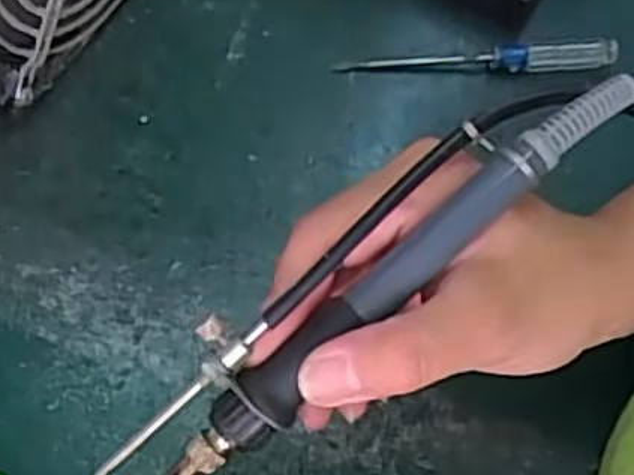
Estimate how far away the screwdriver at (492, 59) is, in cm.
39.0
